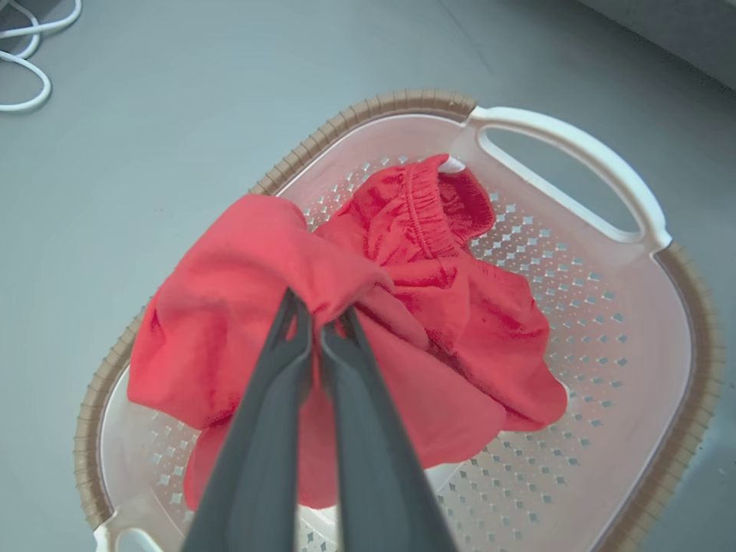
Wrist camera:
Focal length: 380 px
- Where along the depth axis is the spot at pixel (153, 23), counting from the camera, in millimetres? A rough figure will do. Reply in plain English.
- Maybe 395 millimetres.
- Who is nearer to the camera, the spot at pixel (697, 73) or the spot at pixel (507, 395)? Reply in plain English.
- The spot at pixel (507, 395), by the look of it.
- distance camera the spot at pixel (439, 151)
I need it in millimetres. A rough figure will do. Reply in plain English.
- Looks like 229 millimetres.
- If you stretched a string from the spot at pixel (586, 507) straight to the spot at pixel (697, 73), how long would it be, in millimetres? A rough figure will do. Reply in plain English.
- ~424 millimetres
